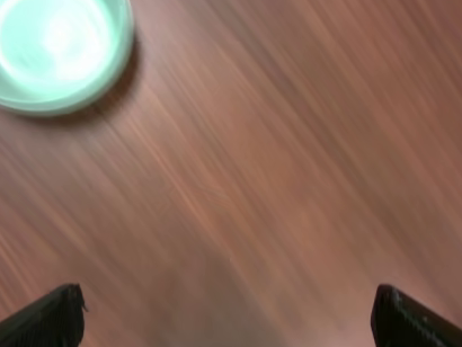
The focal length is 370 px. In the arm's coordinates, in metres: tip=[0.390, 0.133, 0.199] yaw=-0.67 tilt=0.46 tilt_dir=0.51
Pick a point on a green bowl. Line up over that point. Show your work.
Green bowl: at (30, 27)
Where the gripper would land: (182, 204)
Offset right in the image ≈ -0.115 m
Offset up in the image ≈ 0.135 m
Image right, in the arm's axes = (cos(yaw), sin(yaw)) = (cos(-0.67), sin(-0.67)) = (0.784, -0.621)
Image up, in the arm's axes = (-sin(yaw), cos(yaw)) = (0.621, 0.784)
Move = offset right × image right + offset up × image up = -0.115 × (0.784, -0.621) + 0.135 × (0.621, 0.784) = (-0.006, 0.177) m
Target = tip + move = (0.390, 0.133) + (-0.006, 0.177) = (0.384, 0.310) m
Distance to move = √((-0.006)² + 0.177²) = 0.177 m
Lined up to begin with (within 0.02 m)? 0.177 ≥ 0.02, so no
